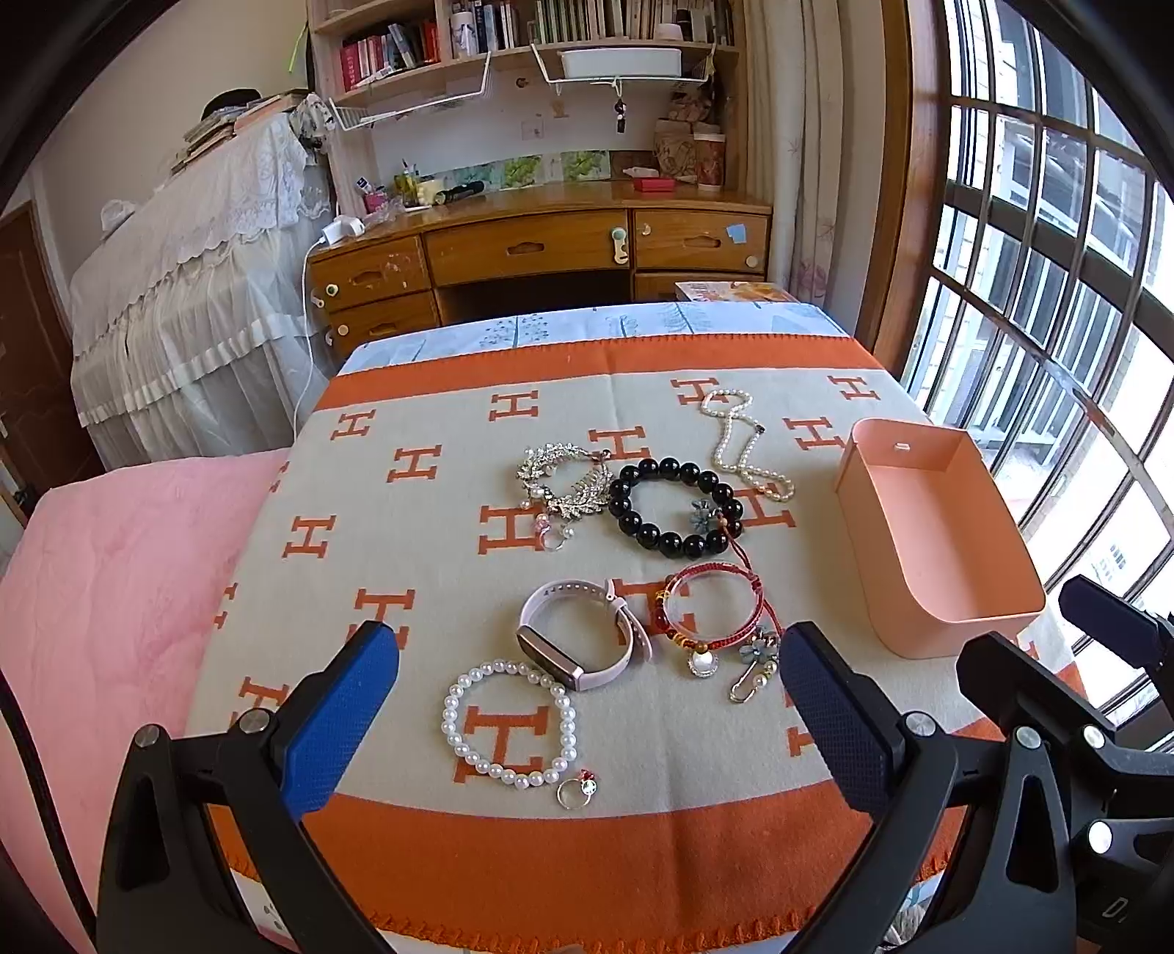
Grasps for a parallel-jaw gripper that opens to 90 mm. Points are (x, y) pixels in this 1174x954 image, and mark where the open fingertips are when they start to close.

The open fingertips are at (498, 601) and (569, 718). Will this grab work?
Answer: No

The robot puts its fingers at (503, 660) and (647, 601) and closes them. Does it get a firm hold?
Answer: Yes

